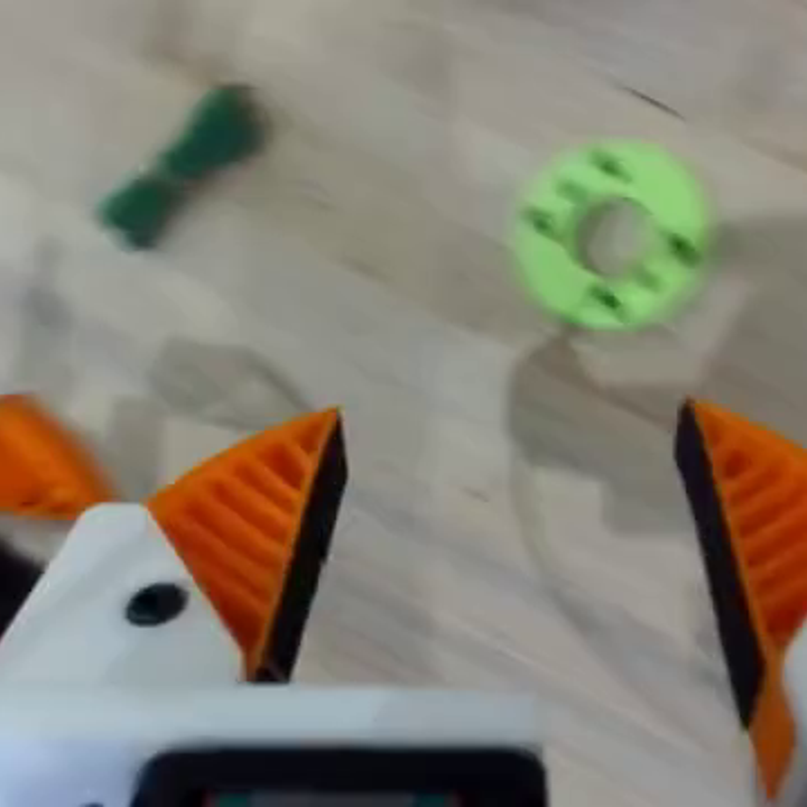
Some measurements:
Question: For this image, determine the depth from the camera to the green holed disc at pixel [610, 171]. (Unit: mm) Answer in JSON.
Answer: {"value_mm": 377}

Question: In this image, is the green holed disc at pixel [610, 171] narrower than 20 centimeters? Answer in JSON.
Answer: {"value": true}

